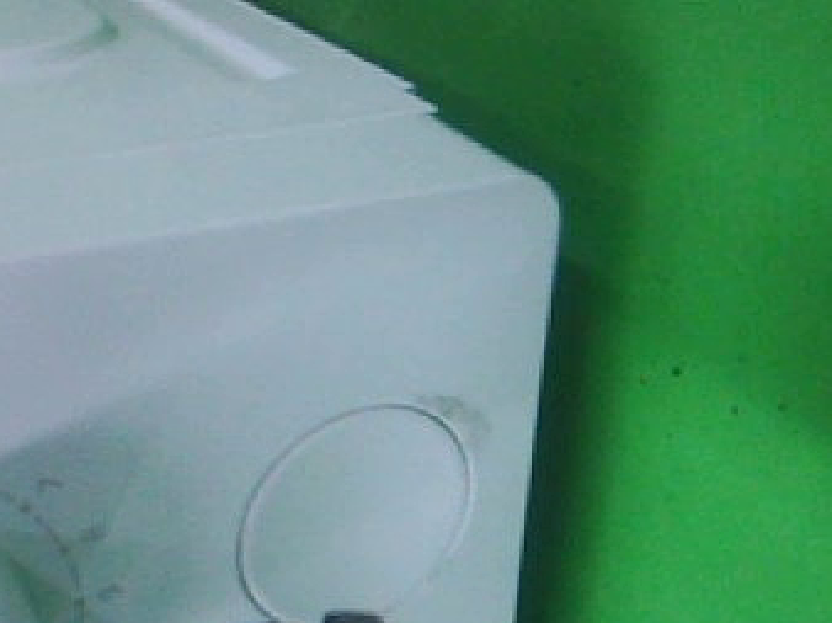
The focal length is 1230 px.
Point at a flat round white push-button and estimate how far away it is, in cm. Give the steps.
Location: (358, 510)
Endpoints: (263, 608), (444, 427)
Size in the image = sqrt((444 - 263)^2 + (608 - 427)^2) = 256 px
True size: about 3.3 cm
Depth = focal length * true size / size in the image = 1230 * 3.3 / 256 = 15.9 cm
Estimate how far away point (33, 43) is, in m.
0.201
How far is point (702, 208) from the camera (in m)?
0.158
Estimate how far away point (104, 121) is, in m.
0.172
